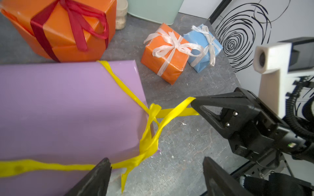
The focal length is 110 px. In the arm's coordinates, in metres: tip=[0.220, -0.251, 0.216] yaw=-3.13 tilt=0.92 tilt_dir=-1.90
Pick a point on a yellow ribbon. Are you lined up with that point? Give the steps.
Yellow ribbon: at (171, 112)
Spot straight below the gripper: (136, 155)
Error right in the picture ≈ 0.054 m
Error up in the picture ≈ 0.061 m
Picture right, in the arm's axes = (cos(yaw), sin(yaw)) = (cos(-3.13), sin(-3.13)) = (-1.000, -0.012)
Picture up, in the arm's axes = (-sin(yaw), cos(yaw)) = (0.012, -1.000)
Move = error right × picture right + error up × picture up = 0.054 × (-1.000, -0.012) + 0.061 × (0.012, -1.000) = (-0.053, -0.062) m
Goal = tip + move = (0.220, -0.251) + (-0.053, -0.062) = (0.167, -0.313) m
Length of the move = √((-0.053)² + (-0.062)²) = 0.082 m
Lined up (within 0.02 m)? 0.082 ≥ 0.02, so no
